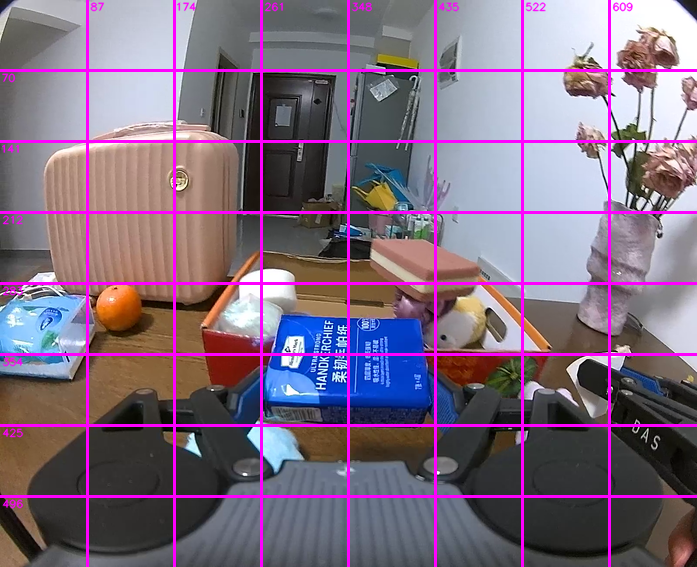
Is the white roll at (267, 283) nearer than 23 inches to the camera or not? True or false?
true
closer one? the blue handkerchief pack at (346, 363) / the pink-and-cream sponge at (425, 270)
the blue handkerchief pack
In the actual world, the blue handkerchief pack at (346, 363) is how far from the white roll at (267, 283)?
7.4 inches
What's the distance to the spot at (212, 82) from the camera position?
101.2 inches
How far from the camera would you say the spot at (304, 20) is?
116.2 inches
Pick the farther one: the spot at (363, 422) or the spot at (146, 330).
the spot at (146, 330)
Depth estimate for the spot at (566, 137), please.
32.2 inches
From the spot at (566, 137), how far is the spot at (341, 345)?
44.6 inches
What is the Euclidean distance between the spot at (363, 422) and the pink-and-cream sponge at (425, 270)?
6.6 inches
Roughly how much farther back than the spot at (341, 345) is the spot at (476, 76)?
50.5 inches
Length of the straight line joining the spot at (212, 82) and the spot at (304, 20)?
60.2 inches
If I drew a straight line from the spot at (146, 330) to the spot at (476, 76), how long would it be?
75.5 inches
